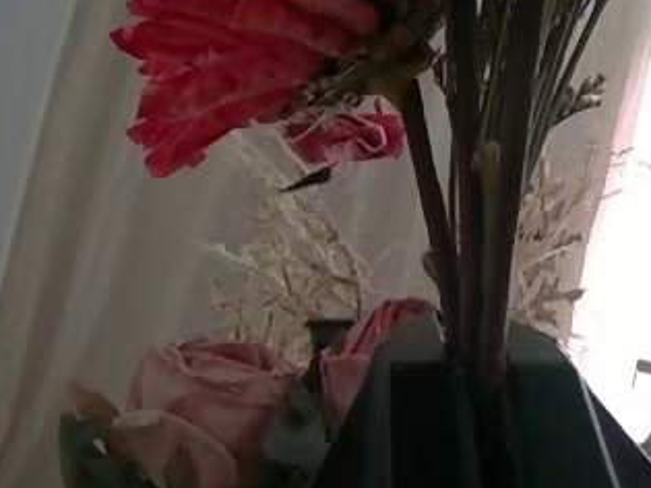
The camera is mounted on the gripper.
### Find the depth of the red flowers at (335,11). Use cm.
Roughly 8.8 cm from the viewpoint.

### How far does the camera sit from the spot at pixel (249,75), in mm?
The depth is 97 mm.

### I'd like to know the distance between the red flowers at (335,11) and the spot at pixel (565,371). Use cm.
Looks like 4.4 cm.

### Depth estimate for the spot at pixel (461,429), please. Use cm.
Depth: 6.9 cm.

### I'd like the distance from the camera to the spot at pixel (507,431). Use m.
I'd say 0.068 m.

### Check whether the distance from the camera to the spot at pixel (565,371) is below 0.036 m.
no

